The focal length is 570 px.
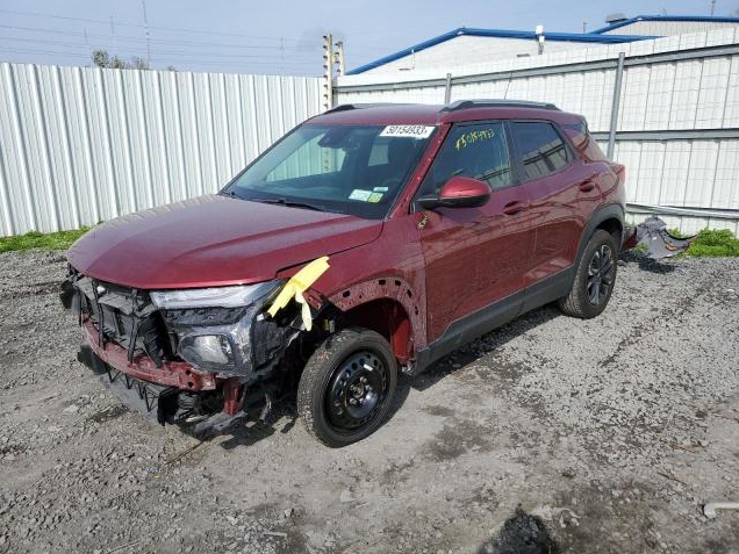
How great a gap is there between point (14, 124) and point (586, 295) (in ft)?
28.0

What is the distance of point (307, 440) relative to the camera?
139 inches

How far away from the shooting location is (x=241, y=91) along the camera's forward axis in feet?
35.0

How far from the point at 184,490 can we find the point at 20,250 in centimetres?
670

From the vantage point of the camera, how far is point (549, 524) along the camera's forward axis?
2803mm

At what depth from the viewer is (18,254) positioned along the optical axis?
7.93 meters

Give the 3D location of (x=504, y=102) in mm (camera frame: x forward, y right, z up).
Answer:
(4634, 1104, 1422)

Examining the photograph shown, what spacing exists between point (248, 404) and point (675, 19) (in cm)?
2590

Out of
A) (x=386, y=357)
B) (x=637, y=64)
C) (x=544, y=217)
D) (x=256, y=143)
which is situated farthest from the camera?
(x=256, y=143)

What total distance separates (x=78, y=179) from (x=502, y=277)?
25.9 feet

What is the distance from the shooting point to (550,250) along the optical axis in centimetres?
464

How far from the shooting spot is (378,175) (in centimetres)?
374

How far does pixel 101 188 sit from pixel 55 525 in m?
7.88

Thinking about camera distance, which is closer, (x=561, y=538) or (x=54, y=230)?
(x=561, y=538)

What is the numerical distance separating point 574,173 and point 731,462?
8.52 feet

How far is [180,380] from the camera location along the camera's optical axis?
2.80 metres

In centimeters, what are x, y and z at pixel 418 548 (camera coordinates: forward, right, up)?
(266, 23, -127)

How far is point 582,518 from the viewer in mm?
2839

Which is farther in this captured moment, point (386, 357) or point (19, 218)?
point (19, 218)

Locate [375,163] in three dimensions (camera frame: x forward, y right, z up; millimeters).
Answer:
(3862, 44, 774)

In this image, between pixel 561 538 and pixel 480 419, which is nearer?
pixel 561 538

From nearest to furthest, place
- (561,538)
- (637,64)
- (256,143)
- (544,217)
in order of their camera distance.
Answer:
(561,538) → (544,217) → (637,64) → (256,143)

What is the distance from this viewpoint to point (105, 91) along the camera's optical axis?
30.8ft
